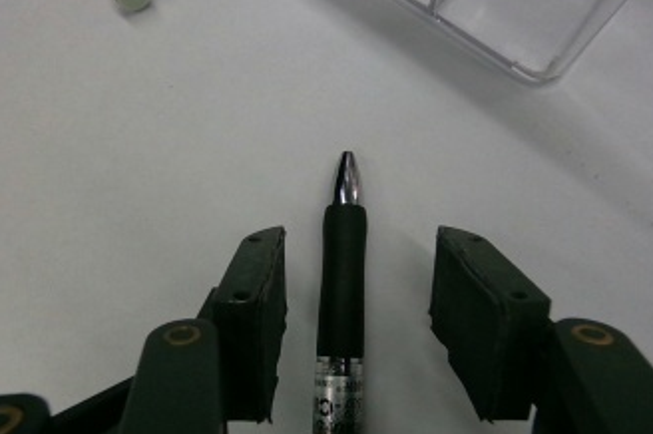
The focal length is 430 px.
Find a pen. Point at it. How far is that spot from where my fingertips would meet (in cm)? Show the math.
Where the fingertips would meet: at (358, 257), depth ≈ 11.2 cm
Pen: at (337, 397), depth ≈ 10.2 cm
Ahead = object depth - fingertip depth = 10.2 - 11.2 = -1.0 cm
Right of the fingertips ≈ -0.6 cm
Down from the fingertips ≈ 3.2 cm
Total distance = √(ahead² + right² + down²) = √((-1.0)² + (-0.6)² + 3.2²) = 3.4 cm
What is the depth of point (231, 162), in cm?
12.7
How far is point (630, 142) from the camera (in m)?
0.124
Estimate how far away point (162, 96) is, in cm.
13.3
